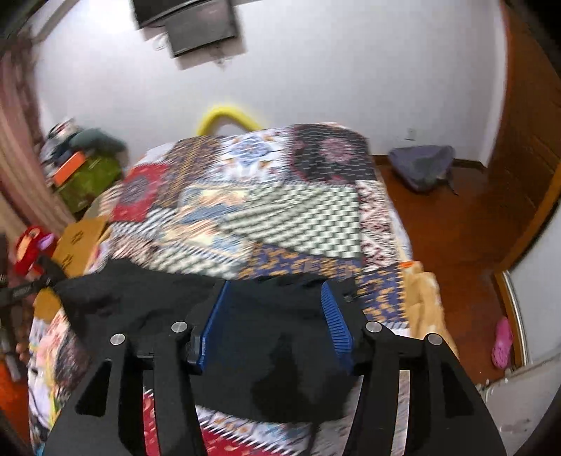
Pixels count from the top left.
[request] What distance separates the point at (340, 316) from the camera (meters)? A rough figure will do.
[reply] Approx. 0.09 meters
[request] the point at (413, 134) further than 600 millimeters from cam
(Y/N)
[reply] Y
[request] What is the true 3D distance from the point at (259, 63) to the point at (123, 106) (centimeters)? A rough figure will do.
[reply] Approx. 99 centimeters
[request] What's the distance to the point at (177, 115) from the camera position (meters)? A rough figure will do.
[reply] Approx. 1.18 meters
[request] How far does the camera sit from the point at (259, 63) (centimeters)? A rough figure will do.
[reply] Approx. 94 centimeters
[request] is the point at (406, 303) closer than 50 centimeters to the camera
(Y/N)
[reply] Y
